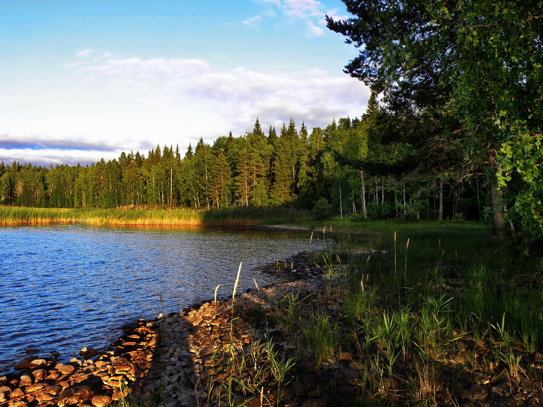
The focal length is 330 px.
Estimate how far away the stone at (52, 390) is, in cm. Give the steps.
Edge pixels: (44, 388), (61, 391)
True size ≈ 24.6 cm
Apparent size = √((61 - 44)² + (391 - 388)²) = 17 px
Distance = focal length · true size / apparent size = 330 · 24.6 / 17 = 477.5 cm
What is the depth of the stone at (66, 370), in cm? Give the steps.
Edge pixels: (57, 371), (74, 368)
True size ≈ 28.8 cm
Apparent size = √((74 - 57)² + (371 - 368)²) = 17 px
Distance = focal length · true size / apparent size = 330 · 28.8 / 17 = 559.1 cm
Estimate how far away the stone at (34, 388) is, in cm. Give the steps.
Edge pixels: (24, 391), (48, 383)
True size ≈ 38.3 cm
Apparent size = √((48 - 24)² + (391 - 383)²) = 25 px
Distance = focal length · true size / apparent size = 330 · 38.3 / 25 = 505.6 cm
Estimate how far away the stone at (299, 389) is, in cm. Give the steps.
Edge pixels: (292, 388), (308, 388)
True size ≈ 19.4 cm
Apparent size = 308 - 292 = 16 px
Distance = focal length · true size / apparent size = 330 · 19.4 / 16 = 400.1 cm
